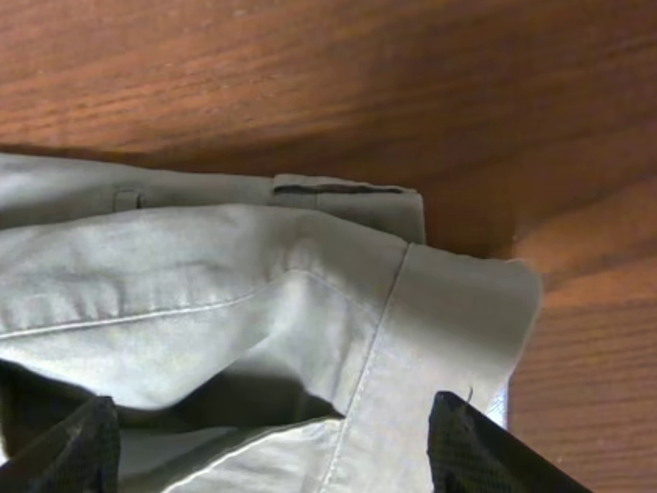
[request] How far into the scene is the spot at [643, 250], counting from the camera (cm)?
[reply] About 19.1 centimeters from the camera.
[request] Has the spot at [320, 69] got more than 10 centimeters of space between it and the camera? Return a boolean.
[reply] True
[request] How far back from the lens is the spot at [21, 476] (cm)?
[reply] 6.0 centimeters from the camera.
